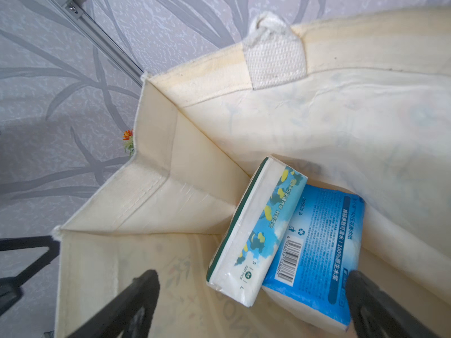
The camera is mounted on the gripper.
Input: Compared with the blue pack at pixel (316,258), is the bag at pixel (385,101) on the right or the left in the picture?
Output: right
Input: On screen, relative to the blue pack, is the bag at pixel (385,101) up or down?
Output: up
Input: depth check: moving the bag at pixel (385,101) to the blue pack, does it go closer to the camera or farther from it?
Output: farther
